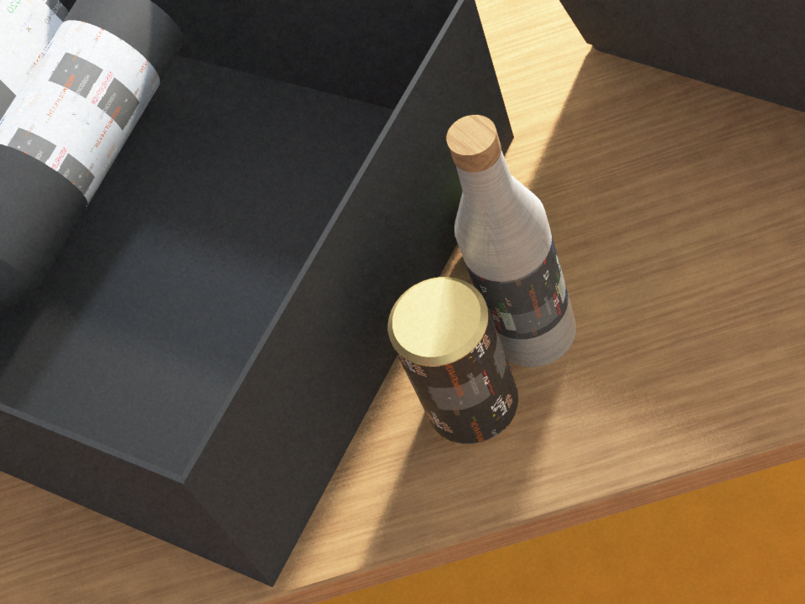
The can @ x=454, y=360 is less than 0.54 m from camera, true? No
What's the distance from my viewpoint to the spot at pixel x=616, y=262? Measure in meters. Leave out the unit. 1.070
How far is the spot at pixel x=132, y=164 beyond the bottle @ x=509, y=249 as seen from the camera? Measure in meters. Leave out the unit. 0.310
